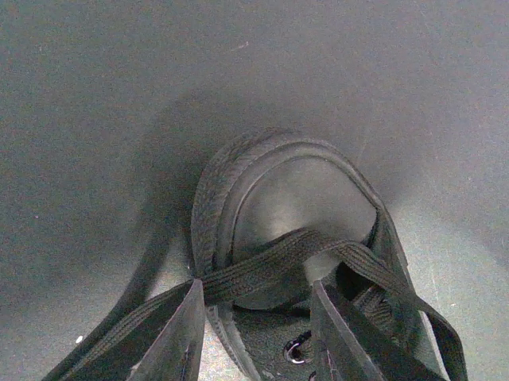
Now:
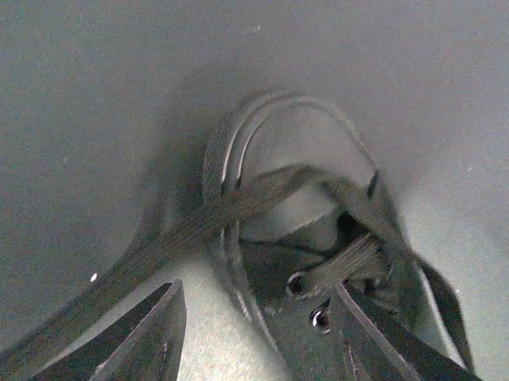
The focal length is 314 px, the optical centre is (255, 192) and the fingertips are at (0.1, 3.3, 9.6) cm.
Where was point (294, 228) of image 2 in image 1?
[292, 294]
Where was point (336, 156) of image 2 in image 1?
[337, 208]
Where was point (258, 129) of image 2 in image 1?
[251, 192]
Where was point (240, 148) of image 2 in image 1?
[231, 214]
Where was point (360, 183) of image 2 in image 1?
[362, 232]
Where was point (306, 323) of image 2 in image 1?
out of view
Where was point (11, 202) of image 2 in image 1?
out of view
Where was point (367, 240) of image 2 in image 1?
[370, 295]
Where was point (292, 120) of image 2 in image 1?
[289, 177]
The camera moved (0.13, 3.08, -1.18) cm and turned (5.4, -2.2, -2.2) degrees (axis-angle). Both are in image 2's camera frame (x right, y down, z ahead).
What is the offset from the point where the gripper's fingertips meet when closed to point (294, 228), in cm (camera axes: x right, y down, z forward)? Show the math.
In image 1: (292, 294)
Lens distortion: small
Without the rotation = (292, 294) rotated by (-5.4, 2.2, 2.2) degrees = (301, 330)
Shift in y = 330 − 228 = 102 px
Pixels from centre = 330 − 192 = 138 px
Depth = (focal length × move down − pixels from centre × move ahead) / shift = (314 × 3.08 − 138 × (-1.18)) / 102 = (967.12 − (-162.84)) / 102 = 1129.96 / 102 = 11.1 cm
Right of the camera = (x − centre x) × depth / focal length = (294 − 255) × 11.1 / 314 = 1.4 cm
Down from the camera = (y − centre y) × depth / focal length = (228 − 192) × 11.1 / 314 = 1.3 cm
From the fingertips = (right, down, depth) − fingertips = (1.4, 1.3, 11.1) − (0.1, 3.3, 9.6) = (1.3, -2.0, 1.5) cm
Would closing now pinch that exact spot? no
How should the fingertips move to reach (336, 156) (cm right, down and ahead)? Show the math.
In image 1: (337, 208)
Lens distortion: small
Without the rotation = (337, 208) rotated by (-5.4, 2.2, 2.2) degrees = (350, 242)
Shift in y = 242 − 156 = 86 px
Pixels from centre = 242 − 192 = 50 px
Depth = (focal length × move down − pixels from centre × move ahead) / shift = (314 × 3.08 − 50 × (-1.18)) / 86 = (967.12 − (-59)) / 86 = 1026.12 / 86 = 11.9 cm
Right of the camera = (x − centre x) × depth / focal length = (336 − 255) × 11.9 / 314 = 3.1 cm
Down from the camera = (y − centre y) × depth / focal length = (156 − 192) × 11.9 / 314 = -1.4 cm
From the fingertips = (right, down, depth) − fingertips = (3.1, -1.4, 11.9) − (0.1, 3.3, 9.6) = (3.0, -4.7, 2.3) cm
Would closing now pinch that exact spot? no
